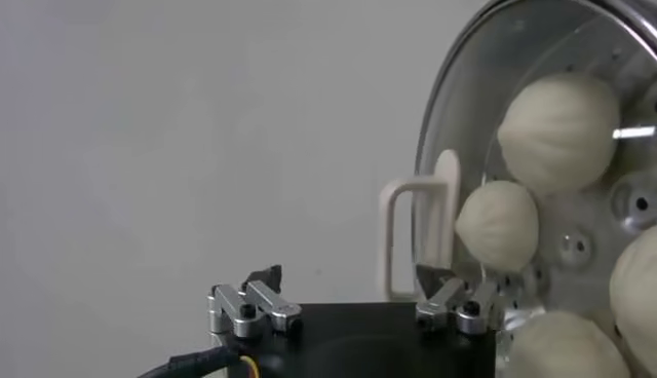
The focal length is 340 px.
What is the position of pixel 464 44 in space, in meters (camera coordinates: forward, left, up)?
(0.253, -0.100, 0.111)

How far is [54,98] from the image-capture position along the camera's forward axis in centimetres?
54.1

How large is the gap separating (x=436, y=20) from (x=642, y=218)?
1.437 feet

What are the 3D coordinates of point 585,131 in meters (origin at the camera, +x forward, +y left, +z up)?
(0.190, -0.144, 0.034)

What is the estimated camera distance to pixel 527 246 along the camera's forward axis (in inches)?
10.33

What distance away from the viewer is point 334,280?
21.86 inches

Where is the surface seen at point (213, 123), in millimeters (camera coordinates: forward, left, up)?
(536, 189, 109)

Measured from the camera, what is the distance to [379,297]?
21.87 inches

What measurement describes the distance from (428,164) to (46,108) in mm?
608

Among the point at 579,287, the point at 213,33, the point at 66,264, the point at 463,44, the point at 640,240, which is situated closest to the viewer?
the point at 640,240

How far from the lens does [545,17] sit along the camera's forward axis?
224mm

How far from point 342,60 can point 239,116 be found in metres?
0.18

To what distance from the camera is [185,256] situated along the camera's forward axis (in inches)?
21.86

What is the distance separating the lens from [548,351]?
0.659 feet

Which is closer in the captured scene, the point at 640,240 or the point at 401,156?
the point at 640,240

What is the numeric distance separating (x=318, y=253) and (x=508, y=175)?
1.069 ft

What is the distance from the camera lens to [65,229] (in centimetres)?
55.8

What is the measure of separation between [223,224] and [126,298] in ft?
0.70

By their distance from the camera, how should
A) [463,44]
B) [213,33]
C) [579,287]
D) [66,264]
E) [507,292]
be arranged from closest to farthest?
[579,287]
[463,44]
[507,292]
[213,33]
[66,264]

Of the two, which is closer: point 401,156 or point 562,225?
point 562,225

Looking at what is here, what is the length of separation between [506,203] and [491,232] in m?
0.03

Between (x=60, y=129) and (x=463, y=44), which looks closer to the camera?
(x=463, y=44)

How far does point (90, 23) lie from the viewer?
0.53 meters
